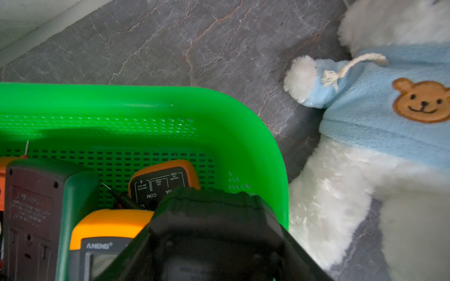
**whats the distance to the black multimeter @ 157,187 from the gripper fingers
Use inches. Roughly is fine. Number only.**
4

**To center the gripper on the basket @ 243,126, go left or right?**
right

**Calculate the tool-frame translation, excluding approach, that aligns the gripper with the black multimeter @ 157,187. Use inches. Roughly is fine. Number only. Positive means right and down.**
-2, 1

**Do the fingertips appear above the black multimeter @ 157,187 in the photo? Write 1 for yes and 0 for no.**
0

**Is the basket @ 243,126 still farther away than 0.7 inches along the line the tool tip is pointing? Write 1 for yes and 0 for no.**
1

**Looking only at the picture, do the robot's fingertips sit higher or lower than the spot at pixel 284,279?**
higher

